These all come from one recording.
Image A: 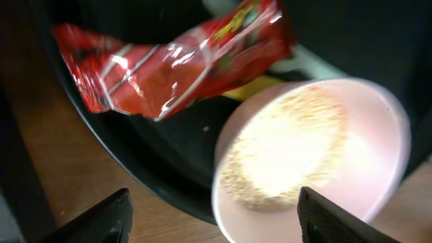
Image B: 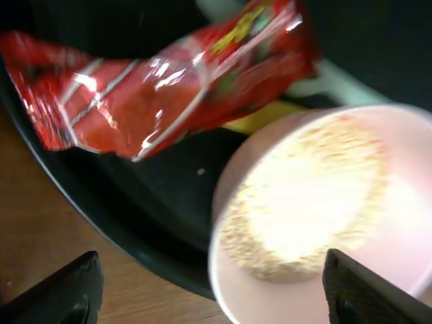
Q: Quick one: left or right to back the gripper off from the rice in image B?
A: Left
